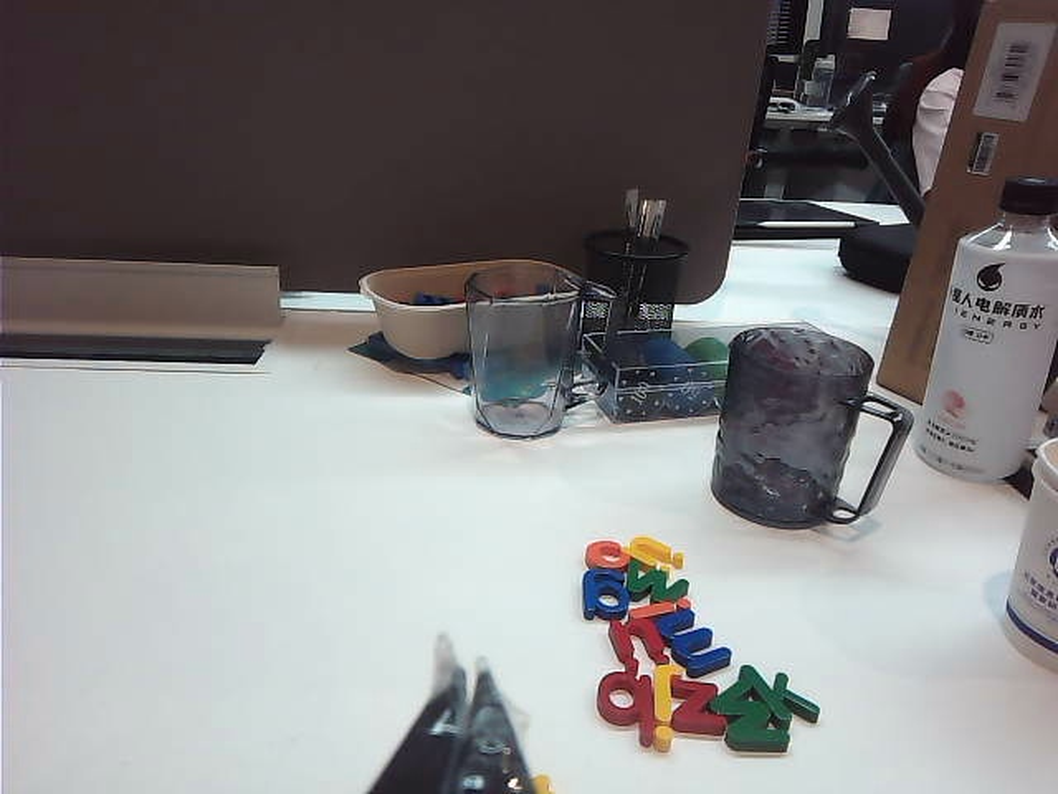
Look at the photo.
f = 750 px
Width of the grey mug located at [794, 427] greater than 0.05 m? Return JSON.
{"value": true}
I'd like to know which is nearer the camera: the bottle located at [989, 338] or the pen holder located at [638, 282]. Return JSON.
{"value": "bottle"}
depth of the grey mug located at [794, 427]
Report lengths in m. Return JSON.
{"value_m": 0.419}
